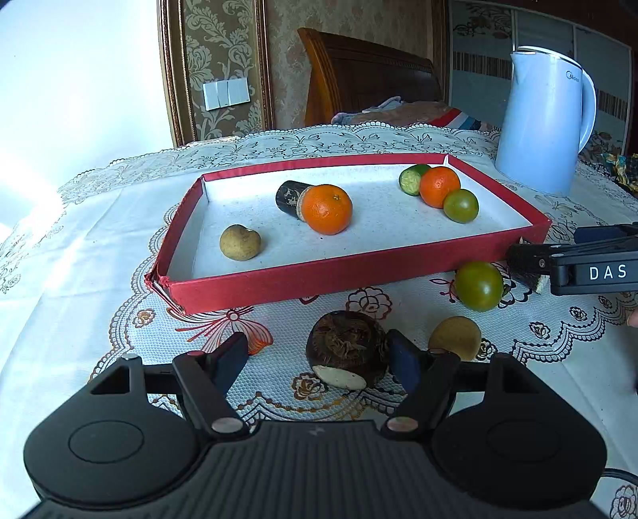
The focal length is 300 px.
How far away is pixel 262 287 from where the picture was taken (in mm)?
176

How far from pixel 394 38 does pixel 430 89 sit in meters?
0.605

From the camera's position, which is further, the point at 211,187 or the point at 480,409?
the point at 211,187

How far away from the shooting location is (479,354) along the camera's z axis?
15.4 centimetres

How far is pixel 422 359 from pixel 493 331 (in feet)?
0.324

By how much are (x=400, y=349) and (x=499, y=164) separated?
45.4 centimetres

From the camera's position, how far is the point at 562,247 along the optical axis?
0.127 m

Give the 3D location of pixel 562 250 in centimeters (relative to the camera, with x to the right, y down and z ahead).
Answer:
(13.8, -0.9, 12.5)

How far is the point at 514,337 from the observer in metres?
0.159

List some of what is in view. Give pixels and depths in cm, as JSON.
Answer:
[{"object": "red tray", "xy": [359, 266], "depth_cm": 18.2}, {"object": "brown taro", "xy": [347, 349], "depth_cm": 13.1}]

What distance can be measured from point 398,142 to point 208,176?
378 millimetres

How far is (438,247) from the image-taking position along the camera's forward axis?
0.609 ft

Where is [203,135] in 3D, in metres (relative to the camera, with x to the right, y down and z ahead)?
(-0.345, -0.401, 0.816)

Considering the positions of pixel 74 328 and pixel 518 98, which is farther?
pixel 518 98

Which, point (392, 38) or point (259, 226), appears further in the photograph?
point (392, 38)

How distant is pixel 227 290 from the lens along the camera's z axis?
0.171 m

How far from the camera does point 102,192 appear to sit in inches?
15.70

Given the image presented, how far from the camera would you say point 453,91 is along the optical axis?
2854 mm
